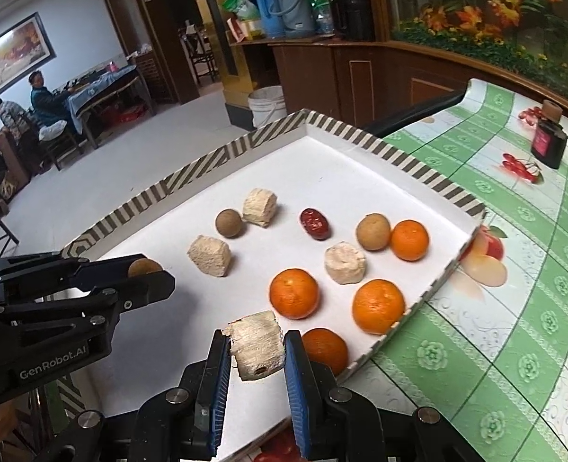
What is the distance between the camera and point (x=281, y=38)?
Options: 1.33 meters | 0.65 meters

1.33 meters

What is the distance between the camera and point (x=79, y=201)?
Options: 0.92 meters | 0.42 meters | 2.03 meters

2.03 meters

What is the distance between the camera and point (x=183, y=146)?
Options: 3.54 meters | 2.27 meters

2.27 meters

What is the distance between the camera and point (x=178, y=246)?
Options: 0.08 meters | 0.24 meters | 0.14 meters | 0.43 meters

0.24 meters

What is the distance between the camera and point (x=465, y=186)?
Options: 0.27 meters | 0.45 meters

0.27 meters

